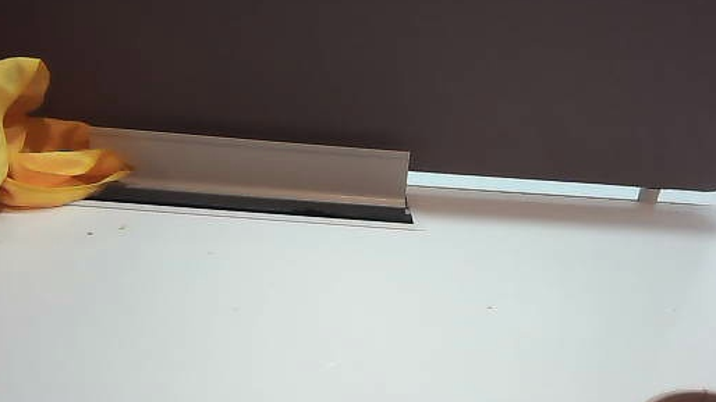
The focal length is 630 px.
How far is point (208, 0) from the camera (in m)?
0.684
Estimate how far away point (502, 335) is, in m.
0.479
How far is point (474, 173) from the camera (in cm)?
78.5
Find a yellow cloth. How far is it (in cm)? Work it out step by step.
Pixel: (11, 157)
Edges: (3, 60), (23, 206)
Size in pixels = √((23 - 3)² + (206 - 60)²) = 147 px
True size ≈ 14.1 cm
Distance from the camera = focal length × true size / size in pixels = 630 × 14.1 / 147 = 60.4 cm
